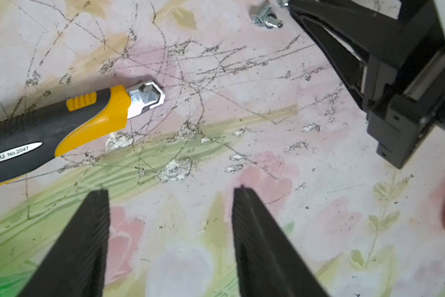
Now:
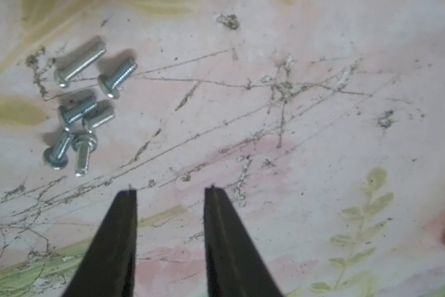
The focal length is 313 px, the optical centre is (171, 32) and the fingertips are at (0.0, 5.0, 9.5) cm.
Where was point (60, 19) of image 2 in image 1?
out of view
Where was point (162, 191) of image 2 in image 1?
[291, 86]
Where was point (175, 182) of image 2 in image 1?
[301, 79]
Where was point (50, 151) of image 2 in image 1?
[248, 20]
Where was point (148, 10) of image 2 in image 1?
out of view
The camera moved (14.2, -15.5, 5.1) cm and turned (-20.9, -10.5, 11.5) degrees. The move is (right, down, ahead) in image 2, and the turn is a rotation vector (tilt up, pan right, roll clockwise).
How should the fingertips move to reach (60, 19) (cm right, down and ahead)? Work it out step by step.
Same point in image 1: out of view, so can't triangulate
Depth by eye ~ 11.5 cm
Right of the camera = (x - centre x) * depth / focal length = (60 - 171) * 11.5 / 313 = -4.1 cm
Down from the camera = (y - centre y) * depth / focal length = (19 - 32) * 11.5 / 313 = -0.5 cm
From the fingertips = (right, down, depth) - fingertips = (-4.1, -0.5, 11.5) - (0.0, 5.0, 9.5) = (-4.1, -5.5, 2.0) cm
Between the fingers? no
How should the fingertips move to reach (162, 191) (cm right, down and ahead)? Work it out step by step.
Same point in image 1: (291, 86)
Lens distortion: small
With the camera's turn undone = (291, 86) rotated by (20.9, 10.5, -11.5) degrees = (363, -64)
Shift in y = -64 - 191 = -255 px
Pixels from centre = -64 - 32 = -96 px
Depth = (focal length * move down - pixels from centre * move ahead) / shift = (313 * (-15.5) - (-96) * 5.1) / (-255) = (-4851.5 - (-489.6)) / (-255) = -4361.9 / (-255) = 17.1 cm
Right of the camera ~ -0.5 cm
Down from the camera ~ 8.2 cm
From the fingertips = (right, down, depth) - fingertips = (-0.5, 8.2, 17.1) - (0.0, 5.0, 9.5) = (-0.5, 3.2, 7.6) cm
Between the fingers? no
